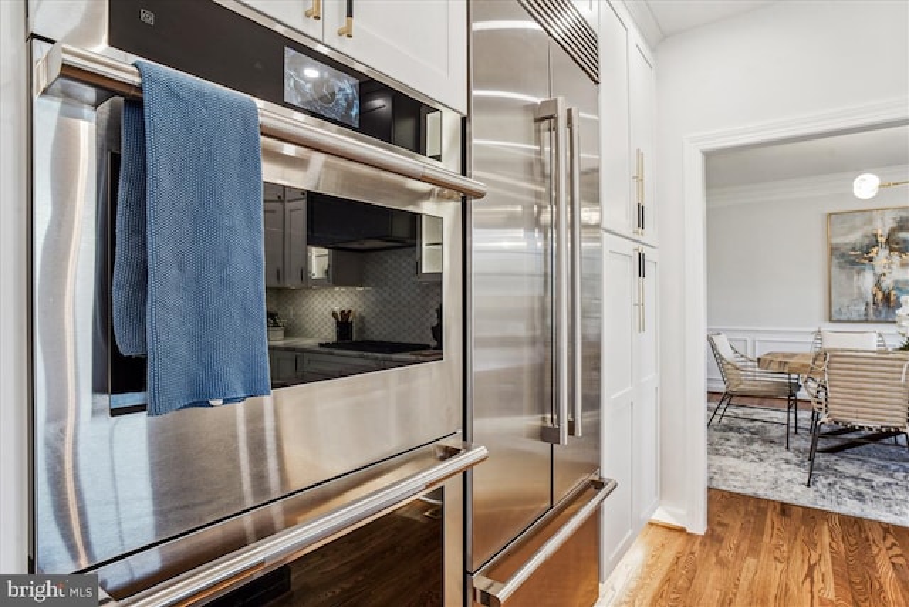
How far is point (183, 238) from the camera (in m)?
0.546
